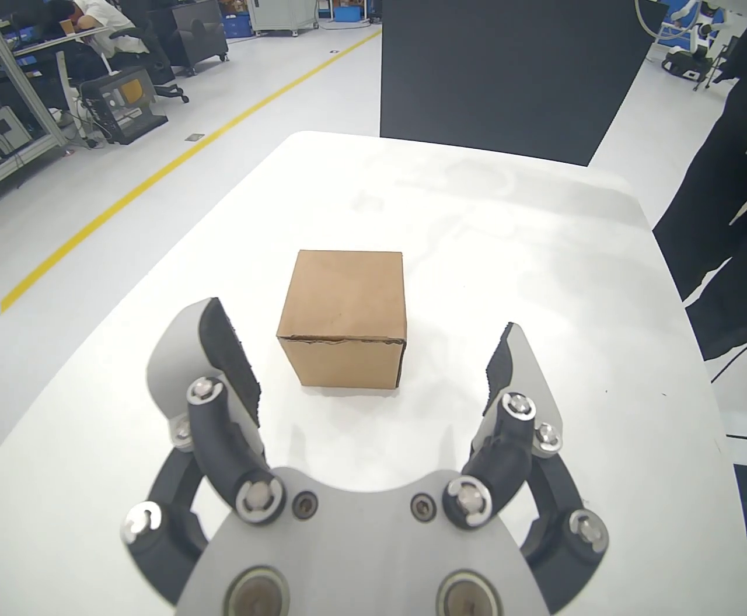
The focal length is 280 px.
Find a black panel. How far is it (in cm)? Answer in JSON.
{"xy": [502, 76], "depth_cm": 77.9}
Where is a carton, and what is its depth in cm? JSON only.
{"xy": [344, 318], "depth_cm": 18.1}
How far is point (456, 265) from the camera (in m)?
0.320
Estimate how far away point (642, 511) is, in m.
0.176
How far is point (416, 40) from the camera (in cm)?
77.8
